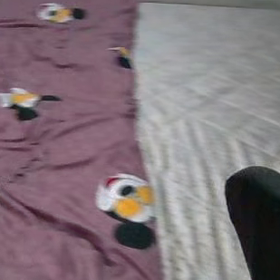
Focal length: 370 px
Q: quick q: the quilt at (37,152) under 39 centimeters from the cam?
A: No.
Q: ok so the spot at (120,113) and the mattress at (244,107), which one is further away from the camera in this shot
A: mattress at (244,107)
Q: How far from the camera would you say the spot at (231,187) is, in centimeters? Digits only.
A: 10.8
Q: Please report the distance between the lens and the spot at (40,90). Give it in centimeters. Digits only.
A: 75.3
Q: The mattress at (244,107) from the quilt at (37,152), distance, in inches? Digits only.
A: 17.9
